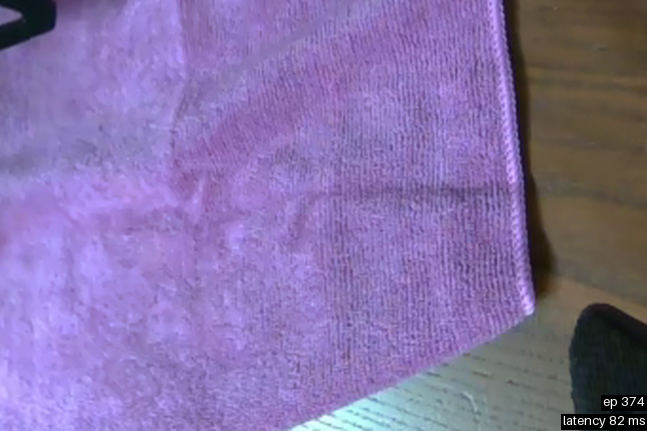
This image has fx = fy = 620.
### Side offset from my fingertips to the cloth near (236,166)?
left 0.6 inches

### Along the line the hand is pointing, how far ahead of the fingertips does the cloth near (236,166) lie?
6.0 inches

